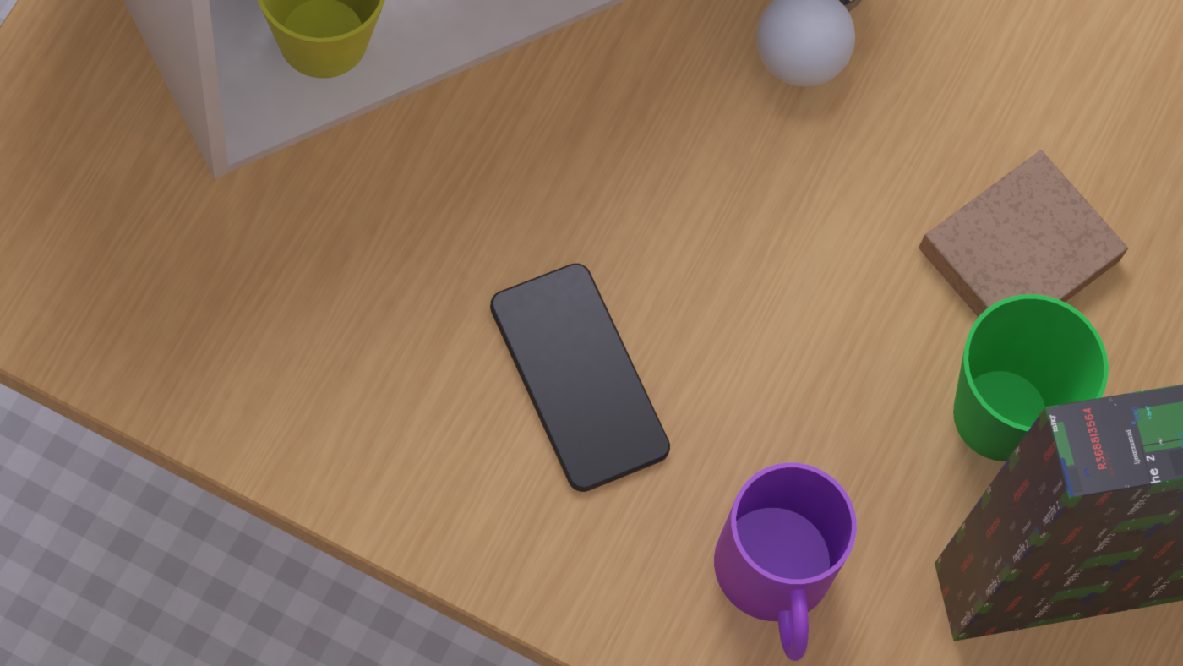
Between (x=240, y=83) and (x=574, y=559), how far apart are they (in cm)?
39.4

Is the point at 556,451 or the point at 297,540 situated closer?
the point at 556,451

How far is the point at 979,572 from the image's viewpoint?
1.686 metres

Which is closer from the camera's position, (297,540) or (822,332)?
(822,332)

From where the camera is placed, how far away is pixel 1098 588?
1.711m

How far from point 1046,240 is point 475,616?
0.457 m

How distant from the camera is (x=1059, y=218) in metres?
1.858

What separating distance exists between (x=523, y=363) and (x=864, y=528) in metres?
0.246

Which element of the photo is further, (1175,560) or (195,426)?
(195,426)

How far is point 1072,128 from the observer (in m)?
1.910

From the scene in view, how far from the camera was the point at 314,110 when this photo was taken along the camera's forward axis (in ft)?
6.102

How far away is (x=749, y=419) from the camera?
181.8 cm

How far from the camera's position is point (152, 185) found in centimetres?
184.4

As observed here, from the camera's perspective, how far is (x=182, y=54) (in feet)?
5.701

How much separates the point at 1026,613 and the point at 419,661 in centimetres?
103.9

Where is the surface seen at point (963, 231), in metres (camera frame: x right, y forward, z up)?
(0.248, 1.849, 0.068)

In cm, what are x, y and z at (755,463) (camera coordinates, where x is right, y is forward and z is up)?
(10.7, 180.8, -8.5)

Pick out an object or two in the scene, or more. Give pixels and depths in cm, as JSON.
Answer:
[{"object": "phone", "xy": [580, 377], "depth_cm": 181.1}, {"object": "cup", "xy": [1024, 370], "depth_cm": 183.1}]
